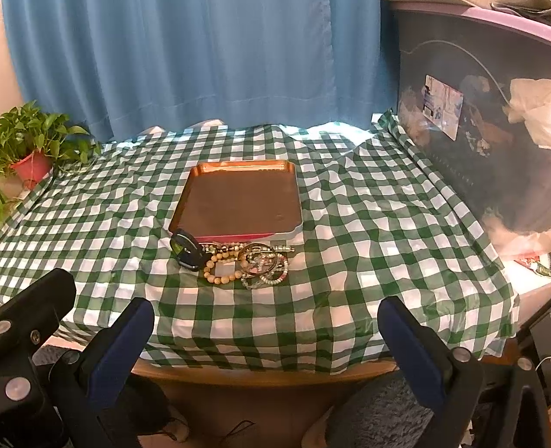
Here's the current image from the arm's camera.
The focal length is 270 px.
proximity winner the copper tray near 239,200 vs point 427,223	point 427,223
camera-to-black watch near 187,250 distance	15.9 inches
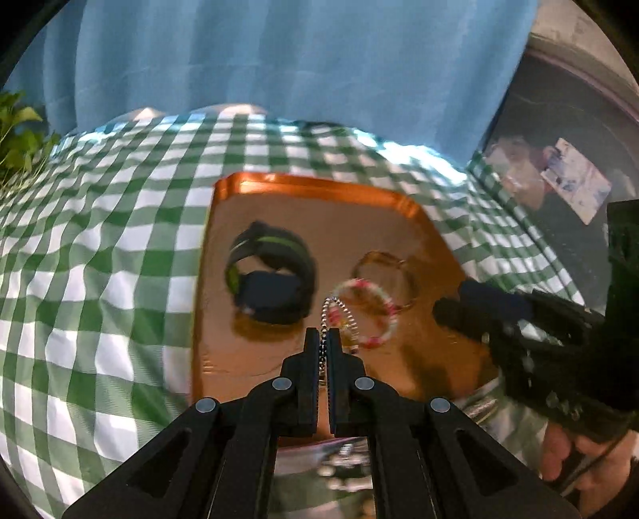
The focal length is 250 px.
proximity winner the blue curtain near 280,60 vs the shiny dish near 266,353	the shiny dish
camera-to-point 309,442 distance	4.7 inches
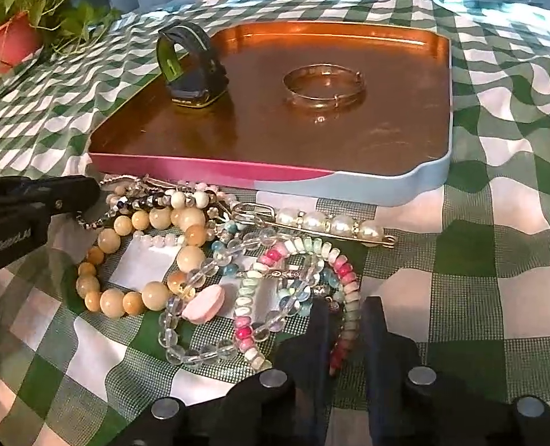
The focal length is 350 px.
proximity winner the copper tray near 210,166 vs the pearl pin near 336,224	the pearl pin
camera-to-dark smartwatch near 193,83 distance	10.5 inches
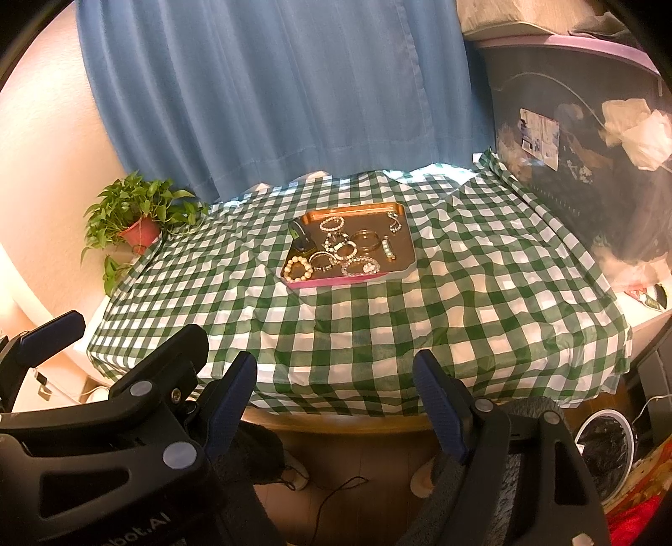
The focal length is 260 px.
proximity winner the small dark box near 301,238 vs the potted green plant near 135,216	the small dark box
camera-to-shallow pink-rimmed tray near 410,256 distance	18.2 inches
